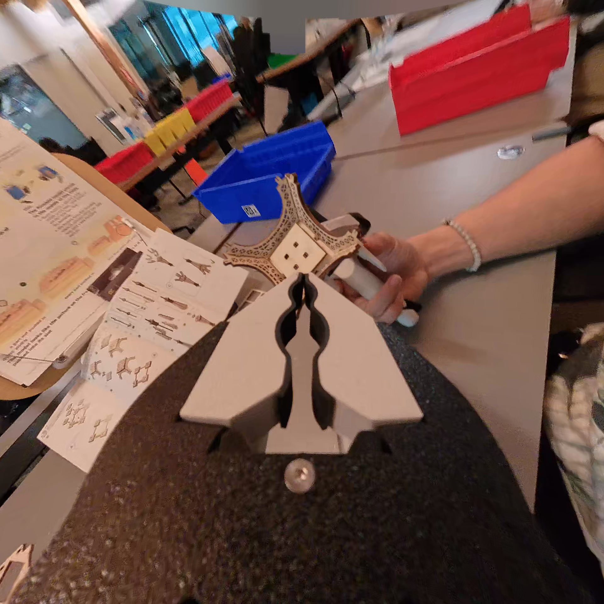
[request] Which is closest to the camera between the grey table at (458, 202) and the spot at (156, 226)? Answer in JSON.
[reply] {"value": "grey table at (458, 202)"}
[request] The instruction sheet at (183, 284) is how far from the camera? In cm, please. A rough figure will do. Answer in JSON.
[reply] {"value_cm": 42}
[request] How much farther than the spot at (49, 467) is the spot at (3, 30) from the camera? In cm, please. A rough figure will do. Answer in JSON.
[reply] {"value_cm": 371}
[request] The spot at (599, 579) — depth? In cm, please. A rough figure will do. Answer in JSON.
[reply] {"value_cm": 18}
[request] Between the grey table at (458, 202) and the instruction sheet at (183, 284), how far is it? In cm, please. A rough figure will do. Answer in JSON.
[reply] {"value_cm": 45}
